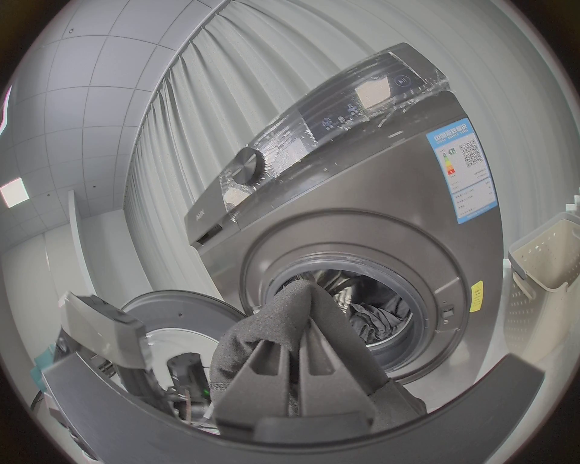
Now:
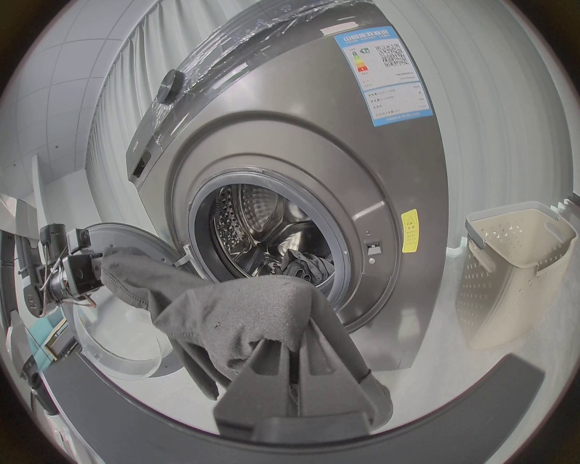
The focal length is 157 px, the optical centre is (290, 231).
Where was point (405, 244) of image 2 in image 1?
[472, 306]
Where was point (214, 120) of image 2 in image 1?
[306, 211]
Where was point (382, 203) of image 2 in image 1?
[458, 278]
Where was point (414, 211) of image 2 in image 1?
[481, 282]
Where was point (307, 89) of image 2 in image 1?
[405, 192]
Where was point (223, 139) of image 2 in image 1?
[315, 227]
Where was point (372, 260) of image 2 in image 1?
[445, 321]
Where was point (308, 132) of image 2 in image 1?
[404, 229]
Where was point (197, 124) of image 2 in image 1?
[285, 212]
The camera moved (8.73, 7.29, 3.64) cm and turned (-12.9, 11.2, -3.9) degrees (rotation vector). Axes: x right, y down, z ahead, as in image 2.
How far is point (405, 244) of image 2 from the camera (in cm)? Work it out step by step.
Same point in image 1: (472, 306)
Lens distortion: too large to triangulate
Estimated depth ~ 16.7 cm
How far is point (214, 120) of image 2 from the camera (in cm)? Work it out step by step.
Same point in image 1: (306, 211)
Lens distortion: too large to triangulate
Estimated depth ~ 17.1 cm
